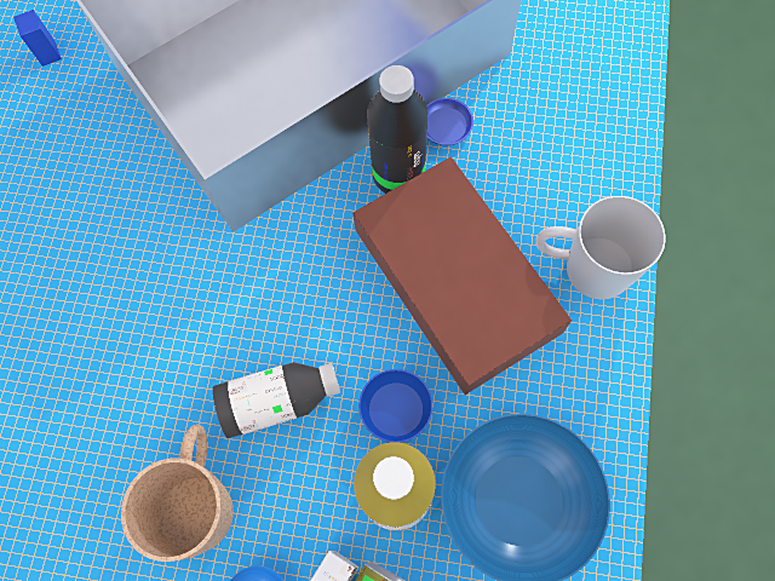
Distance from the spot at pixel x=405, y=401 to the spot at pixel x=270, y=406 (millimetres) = 133
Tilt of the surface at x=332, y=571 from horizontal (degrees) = 0
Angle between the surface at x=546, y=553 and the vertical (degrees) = 54
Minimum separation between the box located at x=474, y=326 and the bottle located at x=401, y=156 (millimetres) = 5
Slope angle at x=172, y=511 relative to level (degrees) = 0
